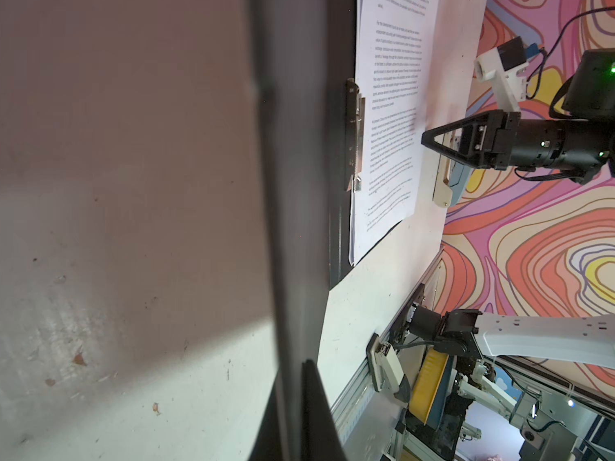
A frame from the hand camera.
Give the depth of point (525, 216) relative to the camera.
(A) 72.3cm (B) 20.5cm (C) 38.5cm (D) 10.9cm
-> (A) 72.3cm
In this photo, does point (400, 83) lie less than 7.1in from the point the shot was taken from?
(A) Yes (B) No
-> (B) No
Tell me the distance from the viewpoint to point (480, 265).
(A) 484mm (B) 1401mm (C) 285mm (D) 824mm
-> (D) 824mm
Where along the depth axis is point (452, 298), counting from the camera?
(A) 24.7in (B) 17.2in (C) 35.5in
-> (C) 35.5in
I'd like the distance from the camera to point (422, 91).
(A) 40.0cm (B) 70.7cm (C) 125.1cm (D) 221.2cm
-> (A) 40.0cm
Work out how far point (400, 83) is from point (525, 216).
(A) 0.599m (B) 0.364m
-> (A) 0.599m
